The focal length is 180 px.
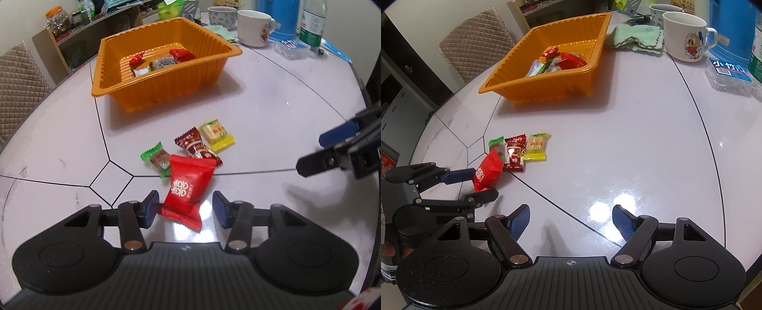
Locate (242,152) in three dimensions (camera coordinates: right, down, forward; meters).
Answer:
(0.068, 0.002, 0.205)

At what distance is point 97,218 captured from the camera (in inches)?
3.06

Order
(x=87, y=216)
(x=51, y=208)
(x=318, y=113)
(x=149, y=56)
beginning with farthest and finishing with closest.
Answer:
(x=149, y=56)
(x=318, y=113)
(x=51, y=208)
(x=87, y=216)

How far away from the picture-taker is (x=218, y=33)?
339 millimetres

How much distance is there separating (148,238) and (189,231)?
41 millimetres

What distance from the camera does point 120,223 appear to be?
0.076 m

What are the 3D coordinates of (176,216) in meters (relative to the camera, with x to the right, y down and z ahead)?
(-0.008, 0.060, 0.152)

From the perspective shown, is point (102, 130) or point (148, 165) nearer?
point (148, 165)

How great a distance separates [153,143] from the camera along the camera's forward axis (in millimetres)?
226

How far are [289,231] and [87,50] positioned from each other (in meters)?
1.464

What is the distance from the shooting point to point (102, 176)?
206mm

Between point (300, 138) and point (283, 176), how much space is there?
0.069 metres

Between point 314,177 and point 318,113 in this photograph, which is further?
point 318,113

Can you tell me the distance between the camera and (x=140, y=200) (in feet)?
0.607

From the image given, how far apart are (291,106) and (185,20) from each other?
308 millimetres

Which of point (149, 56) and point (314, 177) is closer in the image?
point (314, 177)

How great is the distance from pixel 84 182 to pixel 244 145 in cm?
21.0

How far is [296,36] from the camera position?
38.7 cm

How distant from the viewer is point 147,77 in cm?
19.9

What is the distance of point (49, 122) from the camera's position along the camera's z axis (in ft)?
0.936

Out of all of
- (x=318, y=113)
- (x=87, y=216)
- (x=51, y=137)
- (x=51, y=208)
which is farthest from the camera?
(x=51, y=137)

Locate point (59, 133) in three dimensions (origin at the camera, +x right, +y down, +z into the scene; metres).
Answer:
(-0.228, -0.031, 0.261)

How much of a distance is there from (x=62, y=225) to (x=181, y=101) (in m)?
0.236
